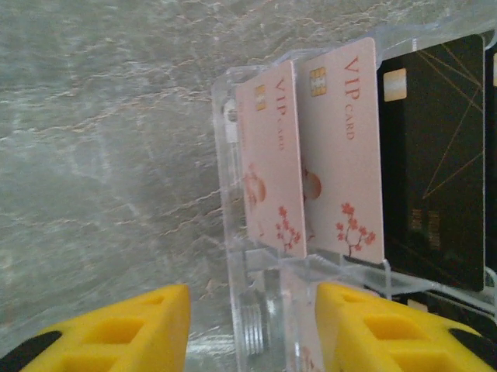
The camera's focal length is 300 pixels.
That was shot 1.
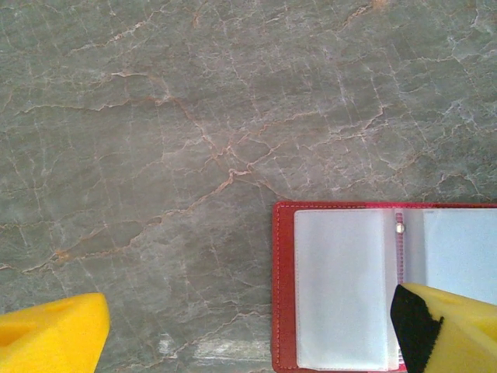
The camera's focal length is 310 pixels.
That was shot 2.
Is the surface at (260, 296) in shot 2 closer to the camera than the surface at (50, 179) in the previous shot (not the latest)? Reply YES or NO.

NO

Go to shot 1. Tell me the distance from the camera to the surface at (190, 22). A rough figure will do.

0.17 metres

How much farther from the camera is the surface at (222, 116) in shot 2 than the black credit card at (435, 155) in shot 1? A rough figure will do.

0.09 metres

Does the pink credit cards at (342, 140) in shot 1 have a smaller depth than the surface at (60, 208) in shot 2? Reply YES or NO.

YES

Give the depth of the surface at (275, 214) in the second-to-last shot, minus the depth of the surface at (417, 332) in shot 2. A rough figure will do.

0.07 metres

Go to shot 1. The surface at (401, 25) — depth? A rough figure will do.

0.19 metres

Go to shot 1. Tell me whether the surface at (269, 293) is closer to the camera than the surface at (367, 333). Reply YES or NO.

NO

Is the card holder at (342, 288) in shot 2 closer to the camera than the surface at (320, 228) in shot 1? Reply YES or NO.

NO

